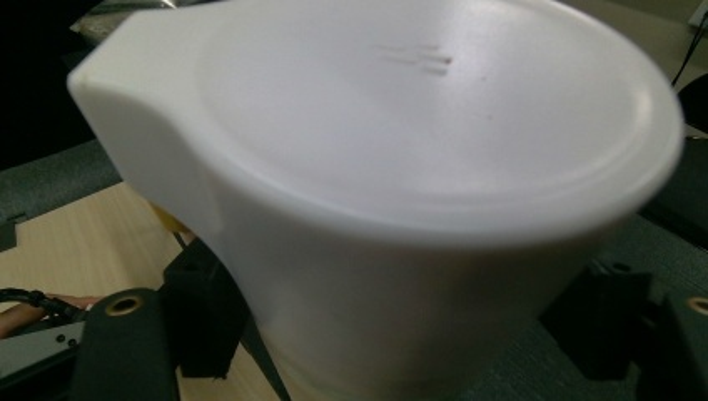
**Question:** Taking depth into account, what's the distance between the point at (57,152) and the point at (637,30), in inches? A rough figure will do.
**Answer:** Around 88 inches.

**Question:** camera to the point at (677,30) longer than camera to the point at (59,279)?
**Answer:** yes

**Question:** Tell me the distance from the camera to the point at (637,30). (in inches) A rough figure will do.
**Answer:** That's 54 inches.

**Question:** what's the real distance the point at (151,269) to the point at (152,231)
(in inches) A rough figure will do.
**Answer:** The distance is about 2 inches.

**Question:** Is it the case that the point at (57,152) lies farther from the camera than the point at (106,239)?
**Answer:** yes

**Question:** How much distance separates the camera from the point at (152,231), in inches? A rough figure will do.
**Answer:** 17 inches from the camera.

